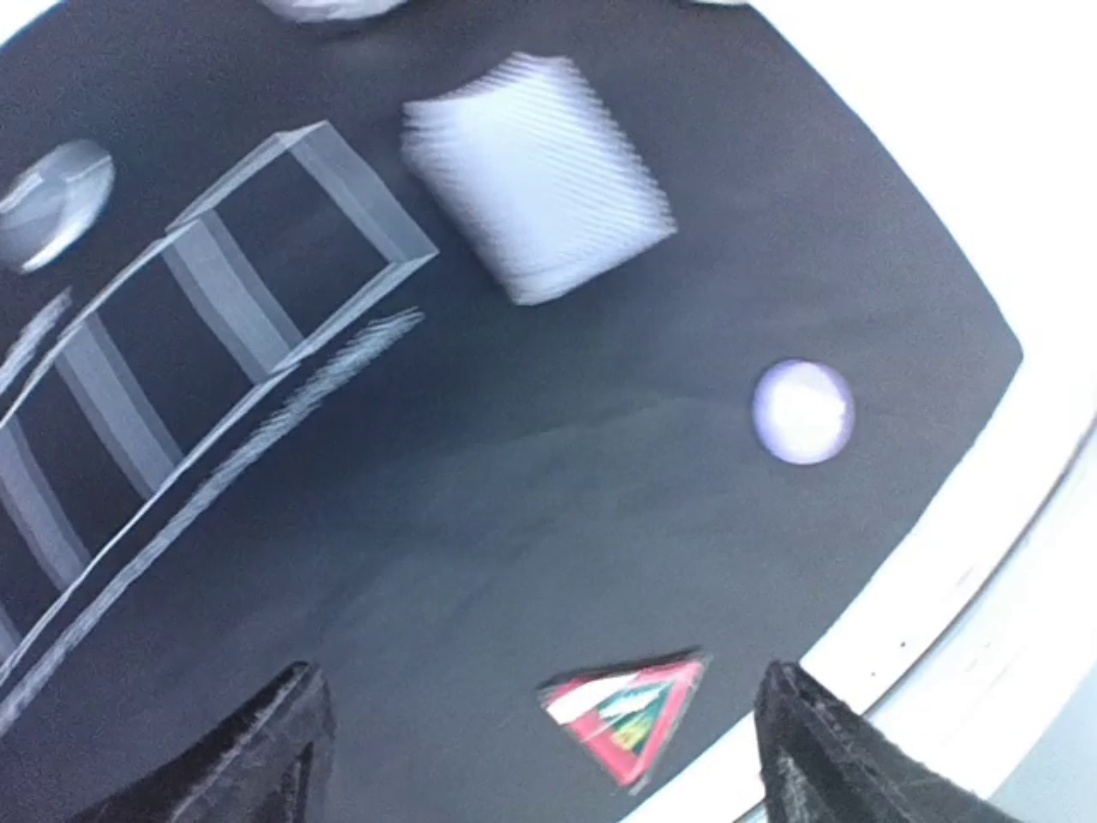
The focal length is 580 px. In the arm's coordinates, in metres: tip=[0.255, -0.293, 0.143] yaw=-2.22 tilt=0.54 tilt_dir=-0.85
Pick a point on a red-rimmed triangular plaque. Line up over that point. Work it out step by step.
Red-rimmed triangular plaque: at (623, 710)
Where the gripper would land: (505, 560)
Error right in the image: about 0.050 m
Error up in the image: about -0.071 m
Image right, in the arm's axes = (cos(yaw), sin(yaw)) = (cos(-2.22), sin(-2.22)) = (-0.605, -0.797)
Image up, in the arm's axes = (-sin(yaw), cos(yaw)) = (0.797, -0.605)
Move = error right * image right + error up * image up = 0.050 * (-0.605, -0.797) + (-0.071) * (0.797, -0.605) = (-0.087, 0.003) m
Goal = tip + move = (0.255, -0.293) + (-0.087, 0.003) = (0.168, -0.290) m
Length of the move = sqrt((-0.087)^2 + 0.003^2) = 0.087 m
Already lined up (within 0.02 m)? 0.087 >= 0.02, so no
